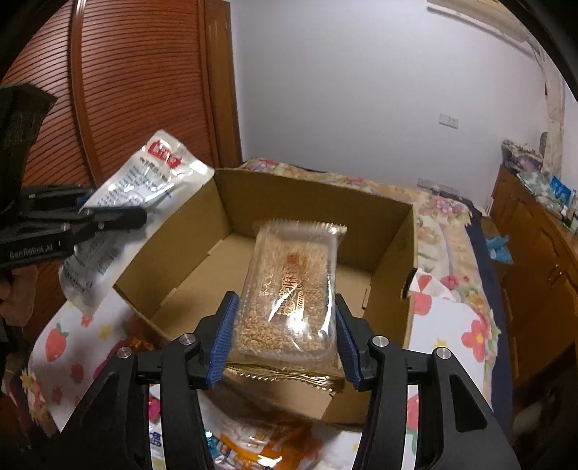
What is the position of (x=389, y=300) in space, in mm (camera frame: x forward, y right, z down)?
(187, 100, 58)

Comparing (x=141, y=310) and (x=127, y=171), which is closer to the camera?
(x=127, y=171)

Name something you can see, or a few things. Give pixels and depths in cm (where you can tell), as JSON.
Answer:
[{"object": "open cardboard box", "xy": [314, 203], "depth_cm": 29.4}, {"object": "flower-print cloth", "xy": [65, 340]}, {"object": "wooden slatted door", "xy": [145, 90], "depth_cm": 64.8}]

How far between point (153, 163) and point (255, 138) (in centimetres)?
219.1

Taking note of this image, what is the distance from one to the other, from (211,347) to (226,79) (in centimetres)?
223.1

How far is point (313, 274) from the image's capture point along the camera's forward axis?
11.1 centimetres

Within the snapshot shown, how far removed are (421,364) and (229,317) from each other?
0.08m

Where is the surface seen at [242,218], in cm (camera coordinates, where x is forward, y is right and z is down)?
(37.4, -6.9, -3.4)

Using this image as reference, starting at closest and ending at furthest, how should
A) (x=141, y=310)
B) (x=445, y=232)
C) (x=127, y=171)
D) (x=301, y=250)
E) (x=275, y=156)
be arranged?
(x=301, y=250) → (x=127, y=171) → (x=141, y=310) → (x=445, y=232) → (x=275, y=156)

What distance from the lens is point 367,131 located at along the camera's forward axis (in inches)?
63.78

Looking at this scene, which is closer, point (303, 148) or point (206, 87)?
point (206, 87)

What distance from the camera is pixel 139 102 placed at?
2.138 ft

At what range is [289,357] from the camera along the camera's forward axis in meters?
0.09

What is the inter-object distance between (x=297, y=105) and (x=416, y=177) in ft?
4.05

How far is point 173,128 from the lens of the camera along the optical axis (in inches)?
34.28

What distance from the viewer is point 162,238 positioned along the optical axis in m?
0.28

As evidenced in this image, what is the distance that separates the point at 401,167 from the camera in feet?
5.47

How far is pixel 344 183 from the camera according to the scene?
116.1cm
